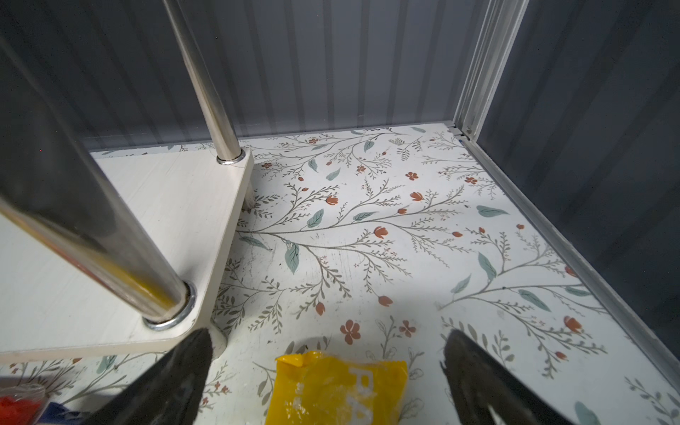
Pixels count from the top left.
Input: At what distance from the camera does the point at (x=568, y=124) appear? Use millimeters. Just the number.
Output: 278
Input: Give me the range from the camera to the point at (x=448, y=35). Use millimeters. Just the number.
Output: 376
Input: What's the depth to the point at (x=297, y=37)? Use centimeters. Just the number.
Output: 36.9
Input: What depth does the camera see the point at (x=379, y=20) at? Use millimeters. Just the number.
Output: 361
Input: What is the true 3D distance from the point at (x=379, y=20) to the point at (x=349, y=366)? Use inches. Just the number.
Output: 16.6
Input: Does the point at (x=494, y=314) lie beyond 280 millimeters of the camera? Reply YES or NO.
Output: NO
